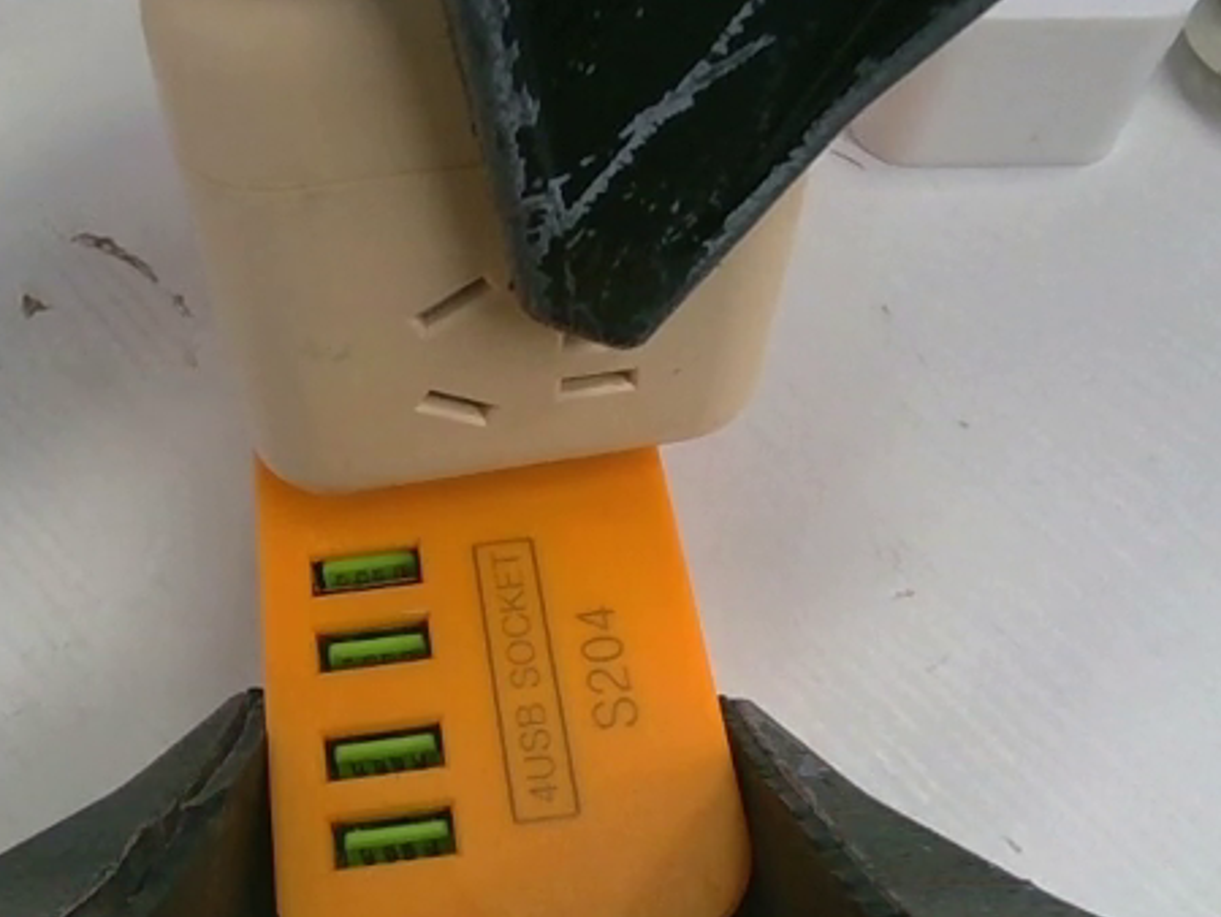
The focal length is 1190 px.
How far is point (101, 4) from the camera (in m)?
0.245
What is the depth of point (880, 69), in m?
0.086
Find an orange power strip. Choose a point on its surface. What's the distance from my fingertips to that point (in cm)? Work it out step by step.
Where the fingertips would meet: at (511, 694), depth ≈ 14.9 cm
Orange power strip: at (508, 817), depth ≈ 12.3 cm
Ahead = object depth - fingertip depth = 12.3 - 14.9 = -2.6 cm
Right of the fingertips ≈ 0.0 cm
Down from the fingertips ≈ 1.0 cm
Distance = √(ahead² + right² + down²) = √((-2.6)² + 0.0² + 1.0²) = 2.8 cm
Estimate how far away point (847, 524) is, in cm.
18.4
